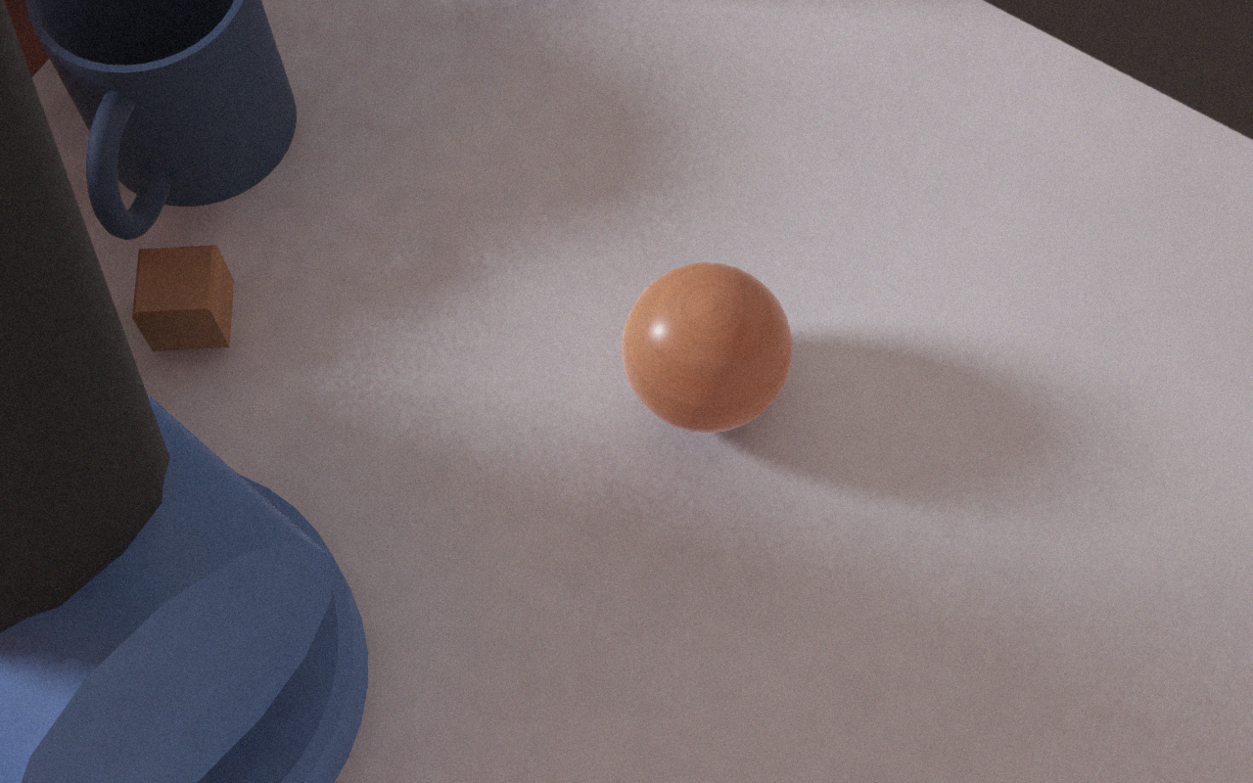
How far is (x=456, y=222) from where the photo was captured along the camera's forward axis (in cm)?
58.5

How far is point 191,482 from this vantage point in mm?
380

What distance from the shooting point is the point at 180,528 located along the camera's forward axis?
36.5 centimetres

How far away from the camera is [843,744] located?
497 mm

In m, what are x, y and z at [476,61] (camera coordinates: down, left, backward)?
(-0.129, 0.059, -0.617)

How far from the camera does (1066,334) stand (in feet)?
1.837

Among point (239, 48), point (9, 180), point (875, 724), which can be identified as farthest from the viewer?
point (239, 48)

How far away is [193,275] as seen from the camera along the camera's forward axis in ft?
1.787

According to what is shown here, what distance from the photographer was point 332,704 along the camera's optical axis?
0.471 metres

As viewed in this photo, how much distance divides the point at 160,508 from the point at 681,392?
0.619ft

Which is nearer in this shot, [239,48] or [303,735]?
[303,735]

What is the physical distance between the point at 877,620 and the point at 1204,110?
975 millimetres

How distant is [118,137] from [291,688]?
0.630 feet

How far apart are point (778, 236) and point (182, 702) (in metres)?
0.285

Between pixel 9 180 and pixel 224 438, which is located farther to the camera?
pixel 224 438

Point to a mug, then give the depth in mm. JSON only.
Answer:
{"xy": [172, 105], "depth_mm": 536}

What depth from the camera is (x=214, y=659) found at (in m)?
0.389

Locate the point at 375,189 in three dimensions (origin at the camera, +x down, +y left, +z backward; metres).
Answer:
(-0.075, 0.094, -0.592)
